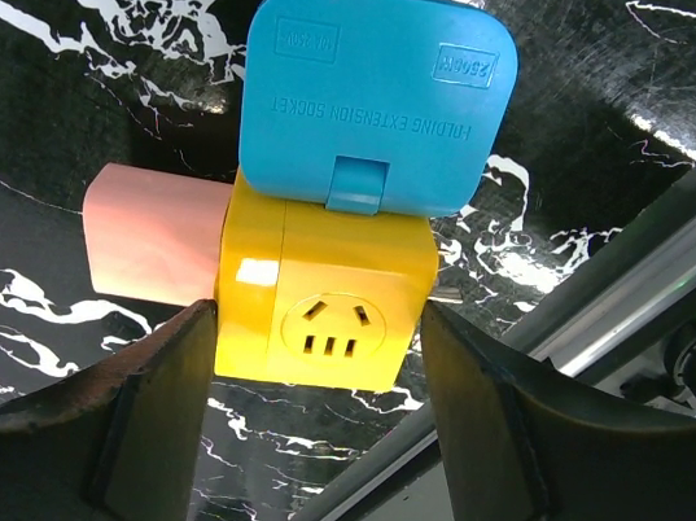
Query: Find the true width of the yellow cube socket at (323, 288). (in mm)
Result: I'd put it at 57 millimeters.
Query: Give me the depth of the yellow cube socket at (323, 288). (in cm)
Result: Its depth is about 14 centimeters.
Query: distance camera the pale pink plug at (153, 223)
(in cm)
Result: Approximately 15 centimeters.
